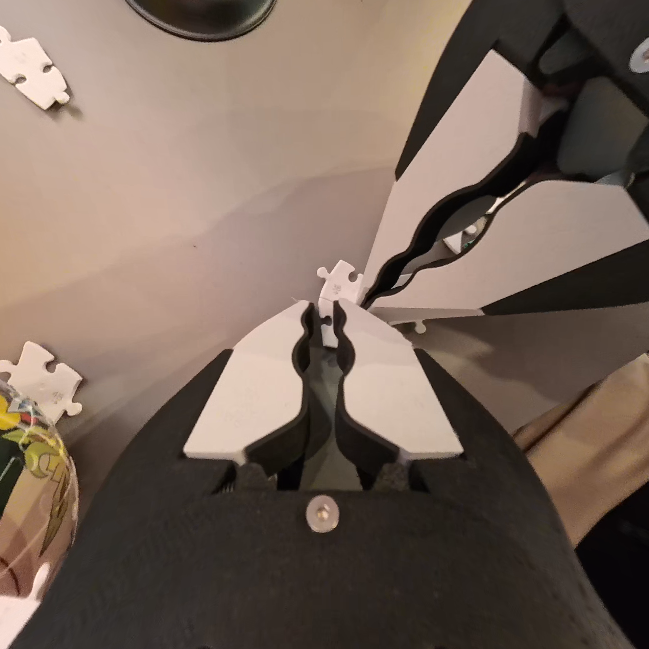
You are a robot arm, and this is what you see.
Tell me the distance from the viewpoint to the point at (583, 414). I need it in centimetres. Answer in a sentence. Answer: The point at (583, 414) sits 18.7cm from the camera.
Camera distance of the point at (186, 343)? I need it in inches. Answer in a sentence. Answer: The z-distance from the camera to the point at (186, 343) is 5.4in.
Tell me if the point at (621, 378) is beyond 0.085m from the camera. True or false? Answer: true
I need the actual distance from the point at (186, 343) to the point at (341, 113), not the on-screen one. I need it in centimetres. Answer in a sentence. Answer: The 3D distance between the point at (186, 343) and the point at (341, 113) comes to 15.9cm.
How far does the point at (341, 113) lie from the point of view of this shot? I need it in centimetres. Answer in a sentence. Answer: Looking through the camera, the point at (341, 113) is about 16.1cm away.
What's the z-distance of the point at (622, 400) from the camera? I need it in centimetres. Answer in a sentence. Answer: The camera sees the point at (622, 400) at a depth of 19.4cm.
